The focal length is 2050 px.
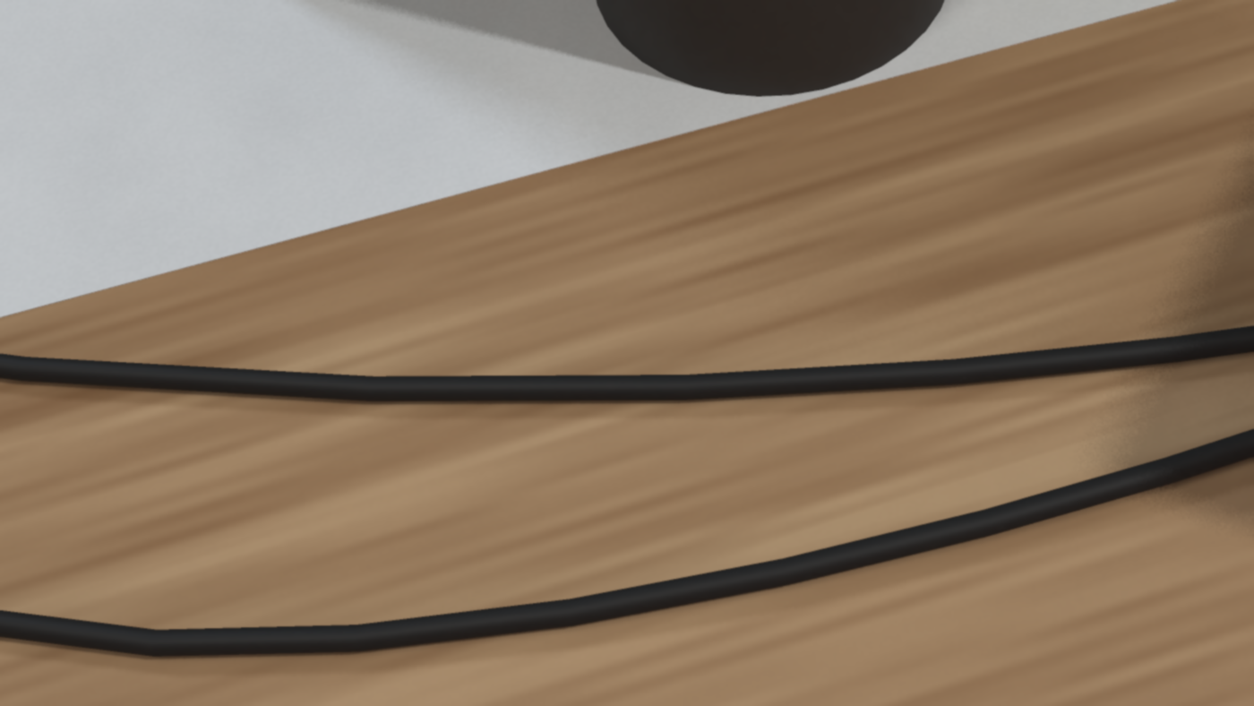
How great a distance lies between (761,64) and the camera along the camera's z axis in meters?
0.319

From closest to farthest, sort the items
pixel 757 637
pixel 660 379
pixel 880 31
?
1. pixel 757 637
2. pixel 660 379
3. pixel 880 31

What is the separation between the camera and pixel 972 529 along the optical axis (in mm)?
272

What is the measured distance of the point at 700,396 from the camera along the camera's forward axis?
0.952 ft

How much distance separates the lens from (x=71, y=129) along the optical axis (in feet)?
1.099

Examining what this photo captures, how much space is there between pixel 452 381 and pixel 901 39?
0.304 feet

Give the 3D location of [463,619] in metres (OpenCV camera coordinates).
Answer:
(-0.022, 0.035, 0.271)

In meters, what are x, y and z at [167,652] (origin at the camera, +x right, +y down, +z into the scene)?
(-0.061, 0.040, 0.274)

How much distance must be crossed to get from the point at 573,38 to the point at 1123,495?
0.394ft

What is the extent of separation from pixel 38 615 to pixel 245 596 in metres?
0.028

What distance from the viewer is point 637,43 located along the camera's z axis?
33.0 cm

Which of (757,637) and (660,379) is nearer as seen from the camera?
(757,637)

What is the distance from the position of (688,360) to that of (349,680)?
6.7cm

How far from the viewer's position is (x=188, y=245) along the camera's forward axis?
31.8cm

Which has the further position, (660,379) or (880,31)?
(880,31)

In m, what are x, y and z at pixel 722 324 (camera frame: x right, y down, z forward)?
(0.014, -0.004, 0.300)

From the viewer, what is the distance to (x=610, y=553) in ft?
0.917

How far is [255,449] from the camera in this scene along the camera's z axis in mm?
295

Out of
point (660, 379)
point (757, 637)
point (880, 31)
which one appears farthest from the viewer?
point (880, 31)

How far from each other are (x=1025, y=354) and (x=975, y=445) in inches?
0.59

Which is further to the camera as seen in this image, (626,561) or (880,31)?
(880,31)

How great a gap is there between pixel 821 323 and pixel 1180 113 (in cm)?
6.8

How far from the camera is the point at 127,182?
0.327m
